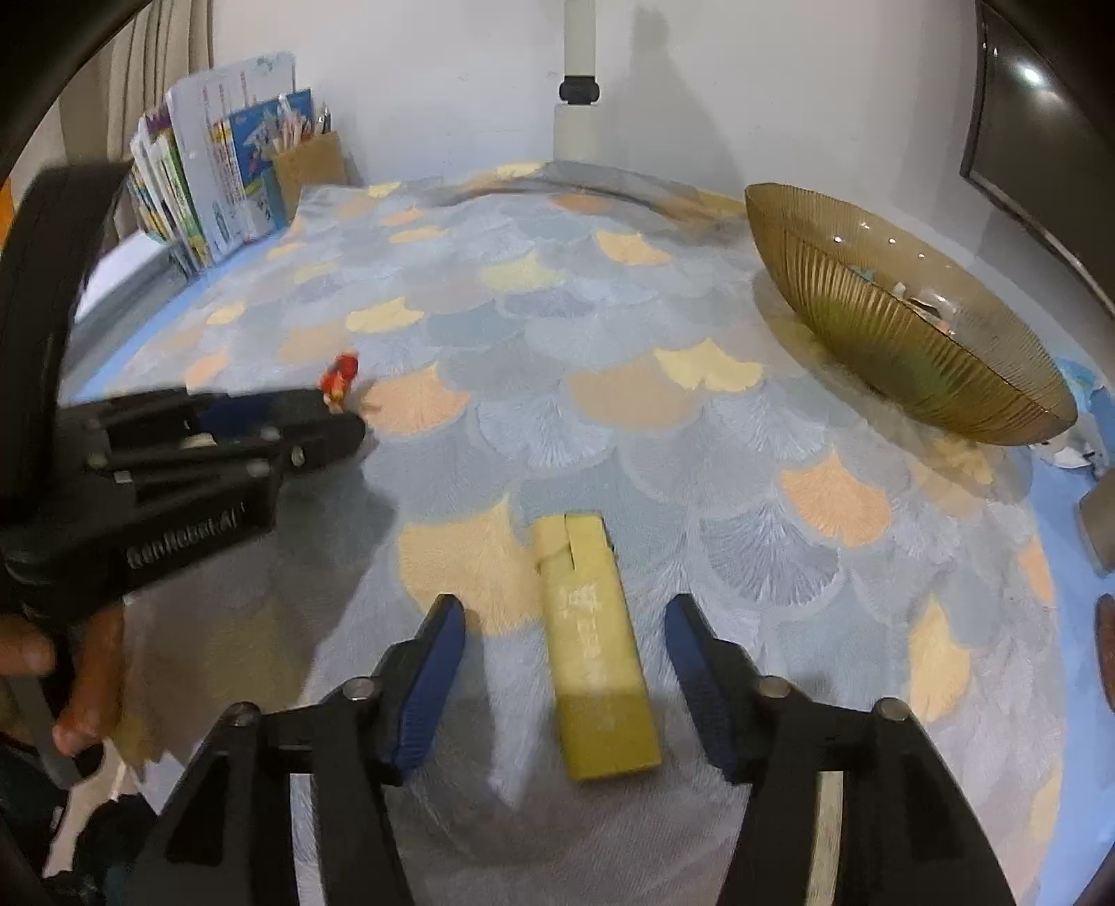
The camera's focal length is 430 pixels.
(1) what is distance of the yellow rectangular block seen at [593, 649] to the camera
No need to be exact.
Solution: 0.11 metres
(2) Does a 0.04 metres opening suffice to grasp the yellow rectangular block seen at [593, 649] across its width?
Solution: yes
